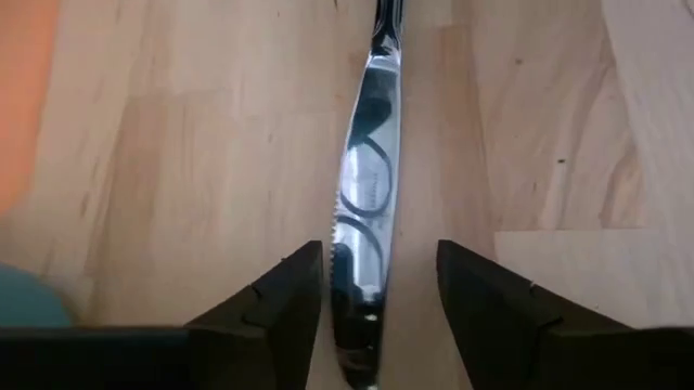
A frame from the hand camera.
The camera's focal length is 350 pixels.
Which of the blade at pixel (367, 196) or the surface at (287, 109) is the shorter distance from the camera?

The blade at pixel (367, 196)

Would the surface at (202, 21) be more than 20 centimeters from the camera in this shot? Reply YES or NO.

NO

